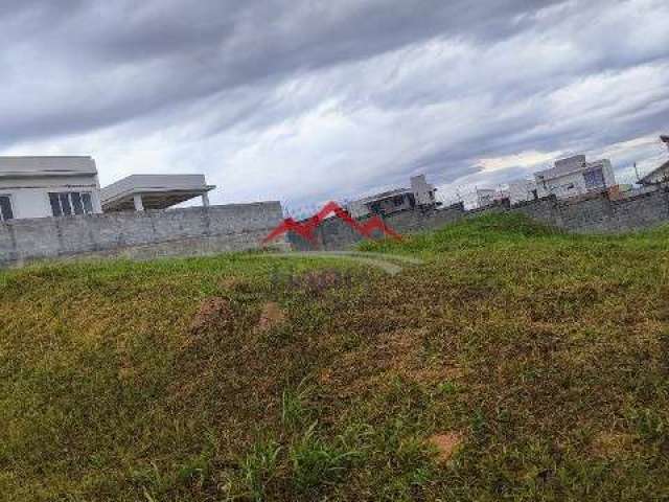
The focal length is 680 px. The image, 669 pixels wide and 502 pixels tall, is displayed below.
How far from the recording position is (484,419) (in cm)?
706

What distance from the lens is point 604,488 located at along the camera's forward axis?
18.6ft

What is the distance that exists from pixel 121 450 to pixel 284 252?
23.0 metres

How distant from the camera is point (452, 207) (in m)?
34.6

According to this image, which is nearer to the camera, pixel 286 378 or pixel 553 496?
pixel 553 496

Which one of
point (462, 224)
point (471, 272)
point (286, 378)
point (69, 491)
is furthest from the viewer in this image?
point (462, 224)

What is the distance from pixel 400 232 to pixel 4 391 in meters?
26.4

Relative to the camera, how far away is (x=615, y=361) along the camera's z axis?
7828mm

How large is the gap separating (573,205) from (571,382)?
2536 cm

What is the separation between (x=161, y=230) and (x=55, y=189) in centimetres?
789

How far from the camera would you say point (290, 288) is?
12906mm

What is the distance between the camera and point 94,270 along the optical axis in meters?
16.1

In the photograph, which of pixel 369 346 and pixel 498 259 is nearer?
pixel 369 346

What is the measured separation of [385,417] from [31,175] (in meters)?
27.3

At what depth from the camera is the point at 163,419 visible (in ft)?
27.8

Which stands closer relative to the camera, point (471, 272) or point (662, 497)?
point (662, 497)

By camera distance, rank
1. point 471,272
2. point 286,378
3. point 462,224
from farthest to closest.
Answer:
point 462,224, point 471,272, point 286,378

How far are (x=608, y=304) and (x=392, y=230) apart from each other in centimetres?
2550

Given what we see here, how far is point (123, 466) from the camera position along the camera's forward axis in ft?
25.0

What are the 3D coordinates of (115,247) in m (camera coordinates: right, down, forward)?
(-8.02, -0.13, 24.92)

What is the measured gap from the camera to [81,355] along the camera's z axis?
10898 mm

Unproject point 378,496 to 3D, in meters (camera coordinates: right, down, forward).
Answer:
(0.41, 2.27, 6.31)

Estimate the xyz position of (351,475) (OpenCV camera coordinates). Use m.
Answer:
(0.17, 2.19, 6.65)
